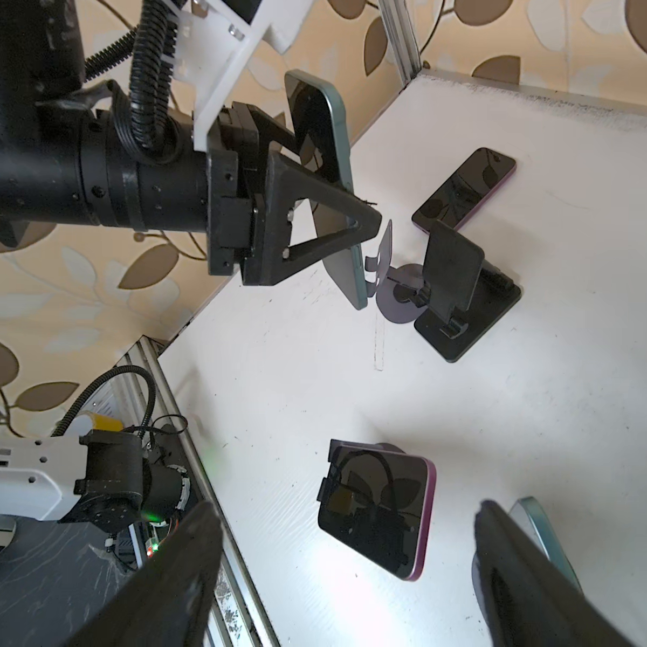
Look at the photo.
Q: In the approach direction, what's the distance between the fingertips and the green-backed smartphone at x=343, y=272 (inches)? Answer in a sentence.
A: Along where the gripper points, the separation between its tips and the green-backed smartphone at x=343, y=272 is 7.6 inches.
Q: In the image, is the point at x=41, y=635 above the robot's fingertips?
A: No.
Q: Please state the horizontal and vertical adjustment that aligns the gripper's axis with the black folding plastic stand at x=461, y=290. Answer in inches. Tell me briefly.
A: The gripper should go 4.5 inches right and 2.0 inches down.
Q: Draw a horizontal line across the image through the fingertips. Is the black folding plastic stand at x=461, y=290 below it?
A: No.
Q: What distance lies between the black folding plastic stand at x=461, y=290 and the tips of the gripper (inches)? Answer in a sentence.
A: The gap from the gripper tips to the black folding plastic stand at x=461, y=290 is around 11.7 inches.
